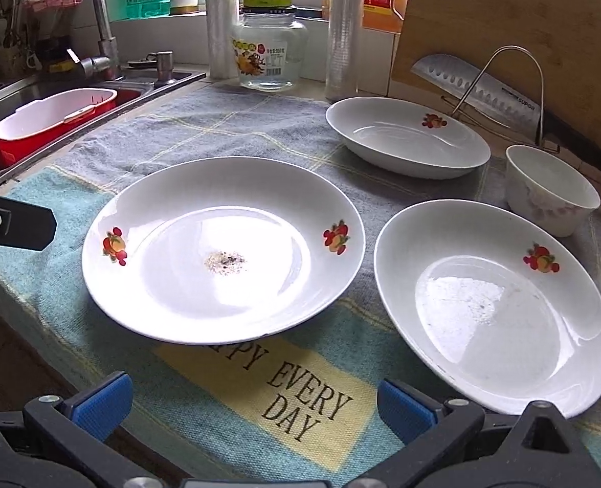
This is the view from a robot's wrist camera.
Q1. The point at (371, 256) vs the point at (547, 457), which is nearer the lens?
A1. The point at (547, 457).

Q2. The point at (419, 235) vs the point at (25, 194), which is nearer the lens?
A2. The point at (419, 235).

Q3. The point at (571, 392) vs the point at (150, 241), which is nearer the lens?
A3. The point at (571, 392).

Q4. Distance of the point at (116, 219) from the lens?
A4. 0.252 m.

